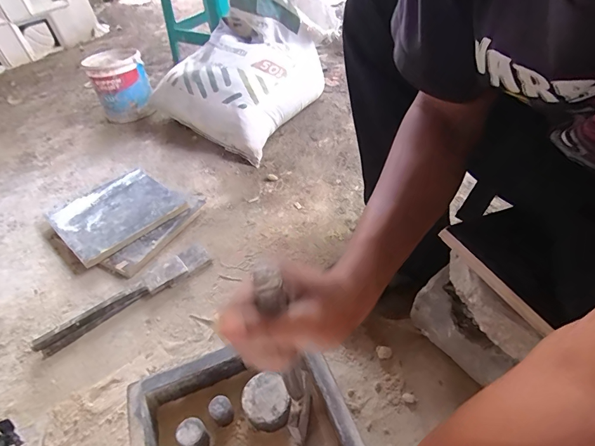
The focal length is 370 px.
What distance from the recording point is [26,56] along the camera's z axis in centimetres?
189.1

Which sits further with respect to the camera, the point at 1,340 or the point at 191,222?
the point at 191,222

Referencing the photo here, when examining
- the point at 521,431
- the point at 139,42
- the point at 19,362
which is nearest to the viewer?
the point at 521,431

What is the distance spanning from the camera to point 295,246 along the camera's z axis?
2.511ft

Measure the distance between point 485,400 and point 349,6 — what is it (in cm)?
52.8

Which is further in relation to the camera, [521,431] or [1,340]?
[1,340]

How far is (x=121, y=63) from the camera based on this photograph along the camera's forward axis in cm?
115.5

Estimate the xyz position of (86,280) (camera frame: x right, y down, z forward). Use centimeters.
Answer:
(-42.1, 11.4, 73.2)

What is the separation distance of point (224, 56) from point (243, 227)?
0.509 metres

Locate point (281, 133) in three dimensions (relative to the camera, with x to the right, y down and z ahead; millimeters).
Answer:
(-46, -263, 1077)

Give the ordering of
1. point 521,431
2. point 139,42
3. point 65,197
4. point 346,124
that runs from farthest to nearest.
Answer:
1. point 139,42
2. point 346,124
3. point 65,197
4. point 521,431

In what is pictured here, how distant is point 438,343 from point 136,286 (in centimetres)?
54.4

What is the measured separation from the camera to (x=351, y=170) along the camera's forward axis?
0.930 m

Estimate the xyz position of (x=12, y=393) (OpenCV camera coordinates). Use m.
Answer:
(-0.454, 0.271, 0.584)

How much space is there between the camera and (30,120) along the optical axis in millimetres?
1285

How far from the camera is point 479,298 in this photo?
44.4cm

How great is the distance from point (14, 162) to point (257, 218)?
0.806 metres

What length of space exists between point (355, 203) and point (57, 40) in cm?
202.3

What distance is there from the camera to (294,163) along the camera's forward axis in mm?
983

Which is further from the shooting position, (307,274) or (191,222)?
(191,222)

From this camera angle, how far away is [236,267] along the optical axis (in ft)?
2.408

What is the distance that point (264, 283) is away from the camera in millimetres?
220

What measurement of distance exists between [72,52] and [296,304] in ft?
6.882
